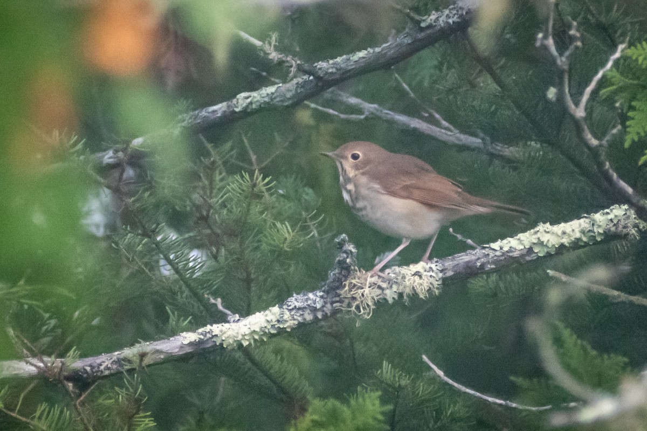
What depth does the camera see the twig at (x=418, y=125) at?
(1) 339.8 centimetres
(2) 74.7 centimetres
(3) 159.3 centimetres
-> (2) 74.7 centimetres
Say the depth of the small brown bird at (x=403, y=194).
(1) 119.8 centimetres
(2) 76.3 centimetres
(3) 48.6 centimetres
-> (2) 76.3 centimetres
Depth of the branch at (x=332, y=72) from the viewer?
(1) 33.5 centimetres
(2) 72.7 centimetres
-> (2) 72.7 centimetres
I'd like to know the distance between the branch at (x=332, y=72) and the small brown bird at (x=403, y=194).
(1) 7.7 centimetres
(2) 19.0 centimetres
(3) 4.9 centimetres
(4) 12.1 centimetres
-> (4) 12.1 centimetres
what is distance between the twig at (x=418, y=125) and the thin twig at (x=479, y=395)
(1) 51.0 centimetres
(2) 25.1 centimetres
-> (2) 25.1 centimetres
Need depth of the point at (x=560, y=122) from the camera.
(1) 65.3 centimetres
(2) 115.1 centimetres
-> (1) 65.3 centimetres
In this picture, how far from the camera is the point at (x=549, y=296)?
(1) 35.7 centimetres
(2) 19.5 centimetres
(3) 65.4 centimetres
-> (3) 65.4 centimetres
